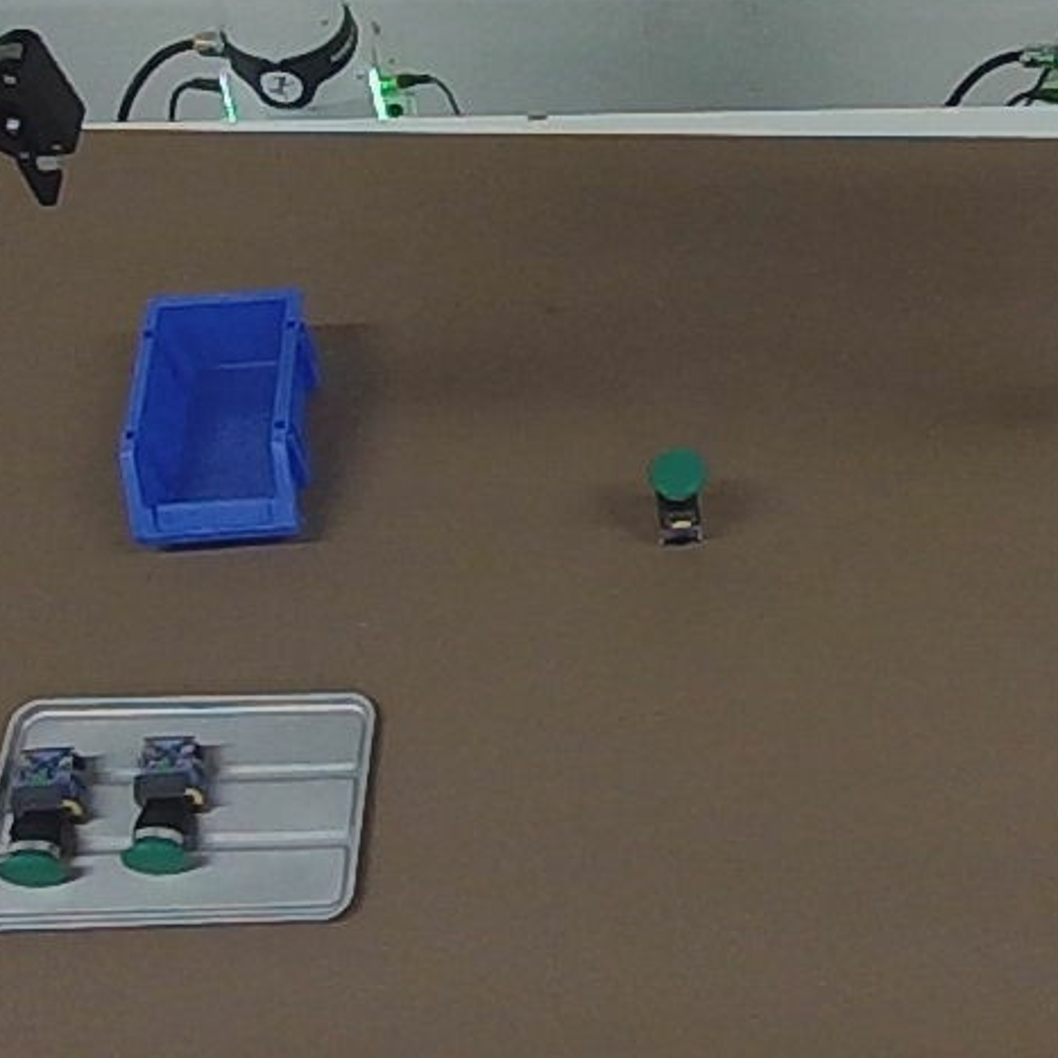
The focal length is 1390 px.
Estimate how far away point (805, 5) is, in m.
1.91
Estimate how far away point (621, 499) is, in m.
1.02
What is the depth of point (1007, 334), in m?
1.12
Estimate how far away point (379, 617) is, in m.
0.97
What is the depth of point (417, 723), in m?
0.92
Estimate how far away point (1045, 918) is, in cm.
85.7
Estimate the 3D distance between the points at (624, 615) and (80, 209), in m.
0.60
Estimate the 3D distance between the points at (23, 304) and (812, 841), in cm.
75.2
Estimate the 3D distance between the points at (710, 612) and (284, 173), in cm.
56.2
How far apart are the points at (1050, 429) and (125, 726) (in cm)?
68.9
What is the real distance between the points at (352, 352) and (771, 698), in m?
0.43
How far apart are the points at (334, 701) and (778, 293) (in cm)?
47.0
